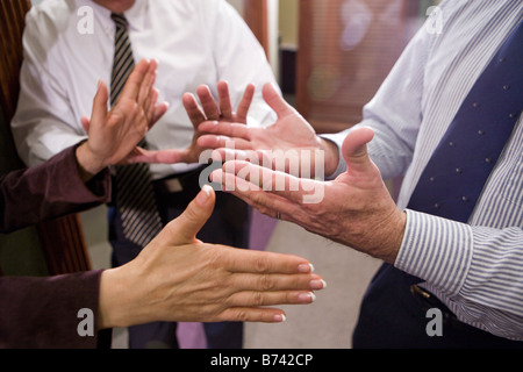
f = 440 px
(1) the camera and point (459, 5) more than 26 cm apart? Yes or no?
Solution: Yes.
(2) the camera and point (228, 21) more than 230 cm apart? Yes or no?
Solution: No.
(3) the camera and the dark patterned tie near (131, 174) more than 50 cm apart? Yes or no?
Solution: Yes.
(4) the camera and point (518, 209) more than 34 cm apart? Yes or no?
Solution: Yes.
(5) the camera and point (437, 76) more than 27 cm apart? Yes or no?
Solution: Yes.
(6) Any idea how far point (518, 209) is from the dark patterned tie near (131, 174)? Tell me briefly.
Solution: The Euclidean distance from point (518, 209) to the dark patterned tie near (131, 174) measures 26.4 in.
